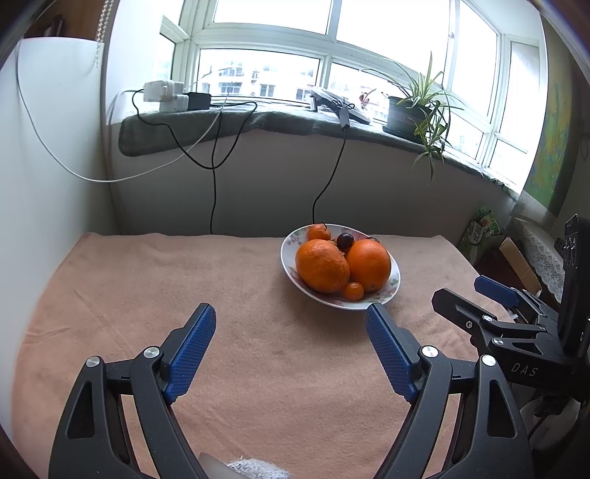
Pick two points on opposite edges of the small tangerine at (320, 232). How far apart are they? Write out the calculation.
Actual span ≈ 3.4 cm
Opposite edges: (307, 232), (329, 232)
Span in pixels = 329 − 307 = 22 px
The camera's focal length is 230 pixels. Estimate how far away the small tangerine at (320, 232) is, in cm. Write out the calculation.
Depth = focal length × actual span / span in pixels = 230 × 3.4 / 22 = 35.5 cm
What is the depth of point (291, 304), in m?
0.280
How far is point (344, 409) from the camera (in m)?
0.175
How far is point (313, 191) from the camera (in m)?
0.510
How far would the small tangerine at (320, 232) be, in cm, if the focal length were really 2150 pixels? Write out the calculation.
Depth = focal length × actual span / span in pixels = 2150 × 3.4 / 22 = 332.3 cm
